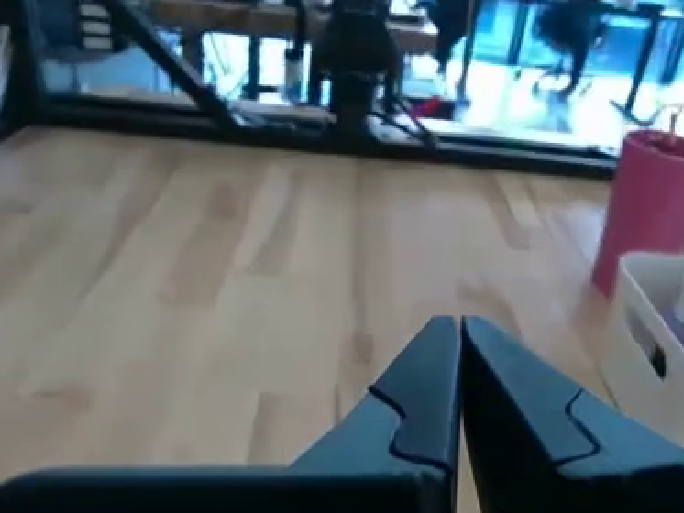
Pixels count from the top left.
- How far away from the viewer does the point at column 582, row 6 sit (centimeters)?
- Its depth is about 403cm.
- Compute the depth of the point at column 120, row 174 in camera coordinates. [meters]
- About 0.62m from the camera.
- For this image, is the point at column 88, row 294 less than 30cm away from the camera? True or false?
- False.
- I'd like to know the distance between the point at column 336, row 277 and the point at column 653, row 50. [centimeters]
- Just about 455cm.
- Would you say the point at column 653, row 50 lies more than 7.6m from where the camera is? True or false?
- False.
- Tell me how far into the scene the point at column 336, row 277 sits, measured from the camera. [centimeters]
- 48cm.
